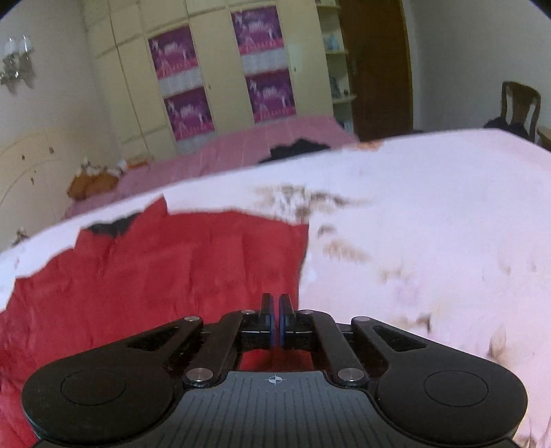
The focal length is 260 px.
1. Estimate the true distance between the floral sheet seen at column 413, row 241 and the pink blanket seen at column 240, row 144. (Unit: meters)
1.458
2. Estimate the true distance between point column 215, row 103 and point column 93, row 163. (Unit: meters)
1.168
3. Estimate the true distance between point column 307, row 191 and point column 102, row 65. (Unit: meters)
2.550
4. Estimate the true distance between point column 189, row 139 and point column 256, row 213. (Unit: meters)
2.187
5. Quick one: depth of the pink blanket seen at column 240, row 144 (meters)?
1.517
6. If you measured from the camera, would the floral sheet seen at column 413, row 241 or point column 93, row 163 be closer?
floral sheet seen at column 413, row 241
